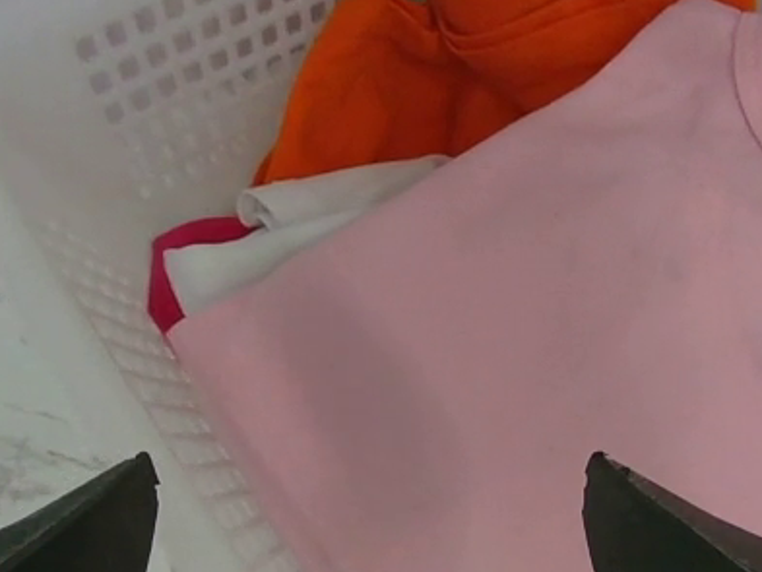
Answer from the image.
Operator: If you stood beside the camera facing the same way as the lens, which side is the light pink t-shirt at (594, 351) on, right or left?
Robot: right
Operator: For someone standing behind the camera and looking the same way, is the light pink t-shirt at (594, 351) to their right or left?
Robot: right
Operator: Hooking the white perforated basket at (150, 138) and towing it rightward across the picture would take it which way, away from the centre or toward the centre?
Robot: toward the centre
